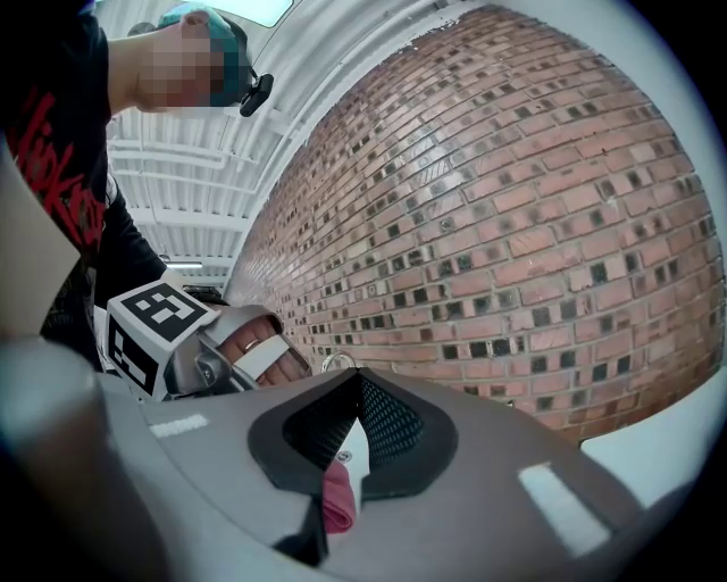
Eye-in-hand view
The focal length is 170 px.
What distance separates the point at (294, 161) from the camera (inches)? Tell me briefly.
From where the picture was taken, the point at (294, 161) is about 43.6 in away.
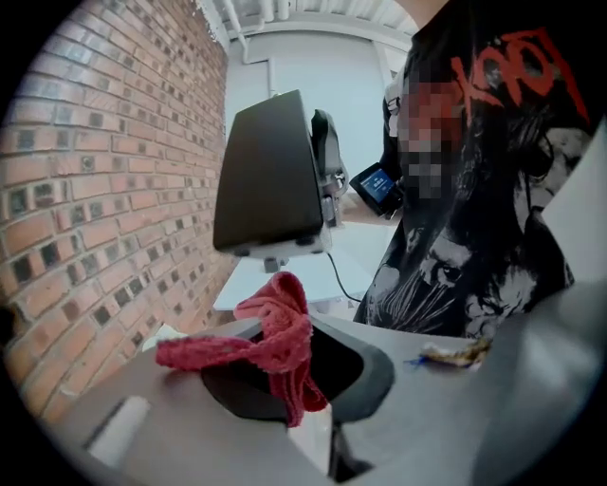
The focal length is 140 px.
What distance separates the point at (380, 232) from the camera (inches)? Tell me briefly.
From where the picture was taken, the point at (380, 232) is about 45.9 in away.
